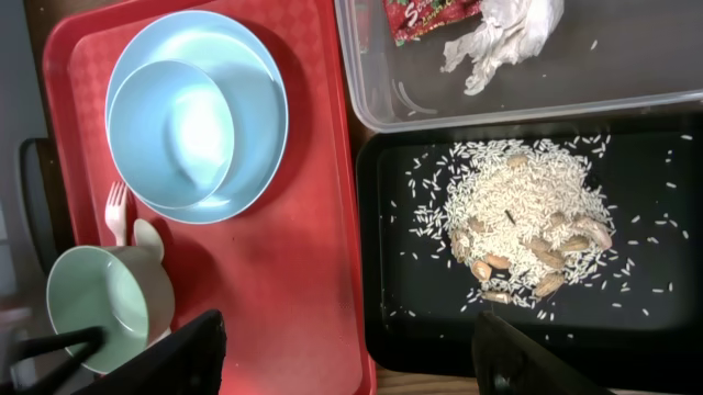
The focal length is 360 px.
Comparing pixel x=621, y=229 with pixel x=197, y=288, the nearer to the camera is pixel x=621, y=229.
The distance between the lens and pixel x=458, y=146 is 28.3 centimetres.
The distance from the camera to pixel x=114, y=314 is 36.4 centimetres.
Taking depth into account, pixel x=114, y=314 and pixel x=658, y=113 are 50.0 centimetres apart.
